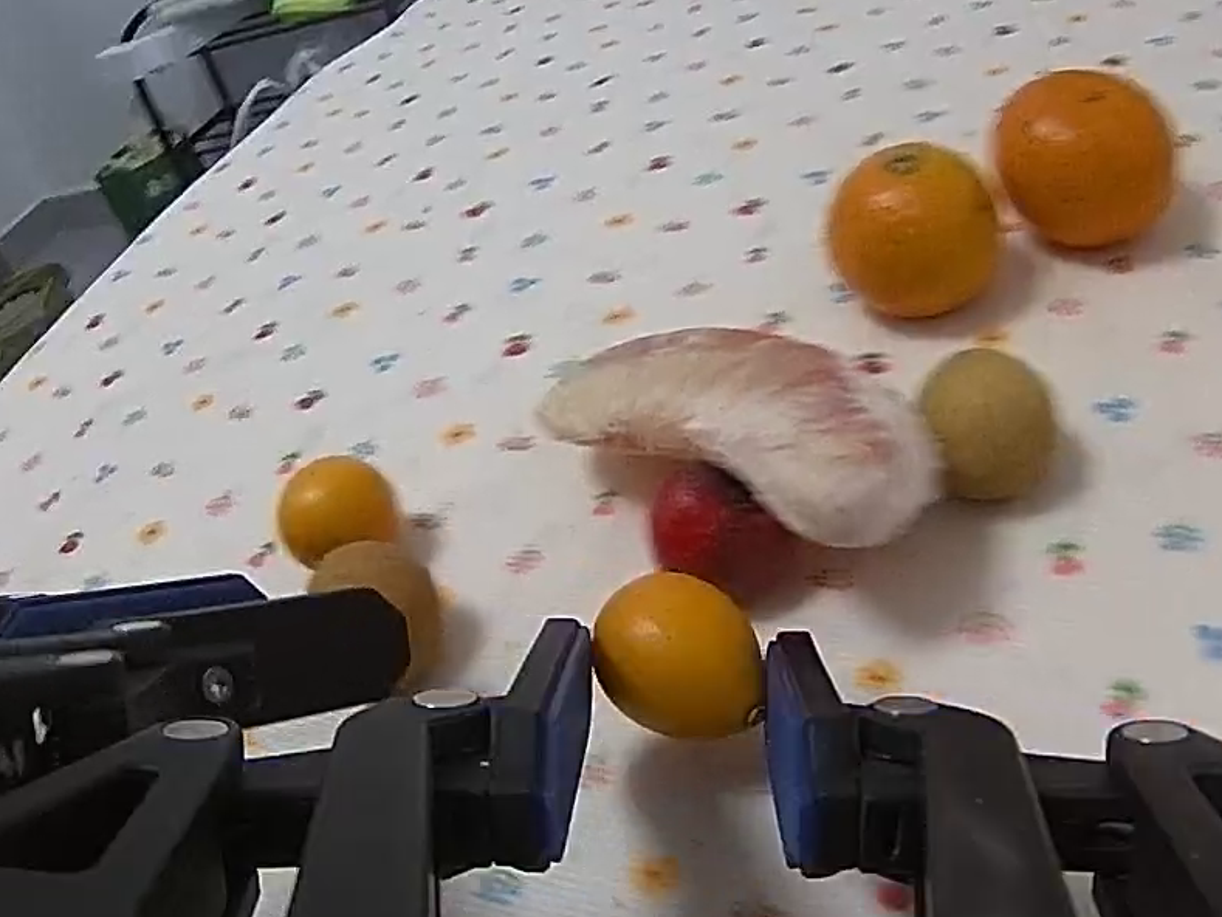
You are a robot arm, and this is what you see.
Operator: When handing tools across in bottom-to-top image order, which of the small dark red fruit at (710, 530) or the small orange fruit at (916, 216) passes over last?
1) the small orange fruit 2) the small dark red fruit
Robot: 1
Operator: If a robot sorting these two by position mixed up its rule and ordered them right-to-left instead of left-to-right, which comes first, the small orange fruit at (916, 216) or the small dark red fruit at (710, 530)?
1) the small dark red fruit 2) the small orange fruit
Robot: 2
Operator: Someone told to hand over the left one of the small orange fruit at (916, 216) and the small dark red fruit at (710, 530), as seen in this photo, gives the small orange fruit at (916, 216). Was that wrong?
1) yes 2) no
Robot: 1
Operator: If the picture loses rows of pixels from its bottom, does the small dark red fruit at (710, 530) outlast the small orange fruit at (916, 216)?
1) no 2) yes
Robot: 1
